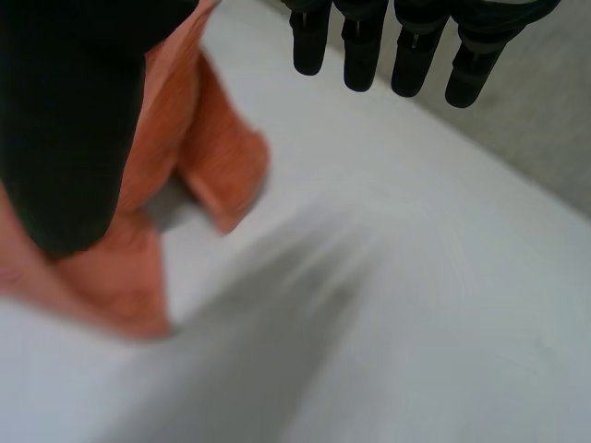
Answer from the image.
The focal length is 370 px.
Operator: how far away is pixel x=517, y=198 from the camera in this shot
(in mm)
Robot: That's 551 mm.
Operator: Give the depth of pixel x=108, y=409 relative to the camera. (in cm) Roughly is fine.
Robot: 19 cm, roughly.
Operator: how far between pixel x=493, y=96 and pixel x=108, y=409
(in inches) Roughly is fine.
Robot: Around 27 in, point to point.
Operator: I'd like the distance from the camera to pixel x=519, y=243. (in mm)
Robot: Close to 454 mm.
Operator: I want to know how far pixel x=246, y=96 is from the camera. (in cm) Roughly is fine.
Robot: That's 47 cm.
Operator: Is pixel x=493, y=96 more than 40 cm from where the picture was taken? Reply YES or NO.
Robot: YES
